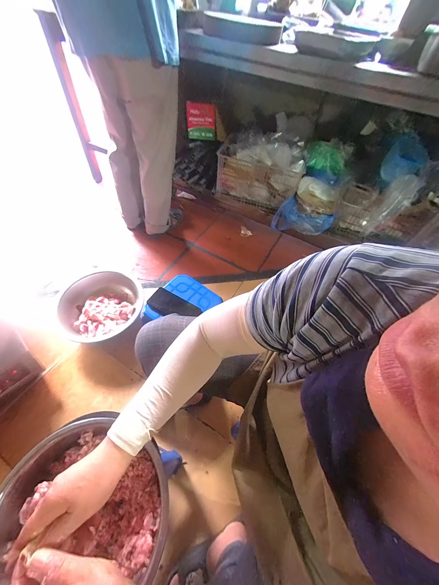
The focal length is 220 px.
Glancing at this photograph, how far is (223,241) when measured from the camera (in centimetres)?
128.3

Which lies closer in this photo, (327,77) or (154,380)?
(154,380)

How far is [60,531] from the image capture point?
0.840 feet

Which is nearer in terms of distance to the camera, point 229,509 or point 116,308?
point 229,509

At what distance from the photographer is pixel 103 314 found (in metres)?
0.912

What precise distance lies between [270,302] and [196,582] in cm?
72.4

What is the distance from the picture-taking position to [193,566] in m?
0.538

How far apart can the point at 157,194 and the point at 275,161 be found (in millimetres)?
600

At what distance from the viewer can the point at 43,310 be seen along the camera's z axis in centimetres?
96.3

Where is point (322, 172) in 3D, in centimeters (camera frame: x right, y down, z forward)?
(51.5, -60.1, 111.5)

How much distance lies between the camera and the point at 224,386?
45.2cm

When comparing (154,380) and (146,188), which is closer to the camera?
(154,380)

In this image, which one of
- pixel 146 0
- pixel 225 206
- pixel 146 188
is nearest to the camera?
pixel 146 0

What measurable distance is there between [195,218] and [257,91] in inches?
26.25

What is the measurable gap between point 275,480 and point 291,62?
1.218m

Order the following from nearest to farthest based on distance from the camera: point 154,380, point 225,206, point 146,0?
point 154,380, point 146,0, point 225,206

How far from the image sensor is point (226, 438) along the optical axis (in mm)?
757

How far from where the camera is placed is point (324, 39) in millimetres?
718

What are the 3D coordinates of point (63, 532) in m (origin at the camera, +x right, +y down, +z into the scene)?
(-0.179, 0.277, 0.257)

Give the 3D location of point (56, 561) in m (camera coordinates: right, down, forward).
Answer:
(-0.175, 0.289, 0.239)

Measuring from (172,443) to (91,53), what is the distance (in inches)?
49.35

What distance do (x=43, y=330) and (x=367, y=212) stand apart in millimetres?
1557

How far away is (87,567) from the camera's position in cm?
23.8
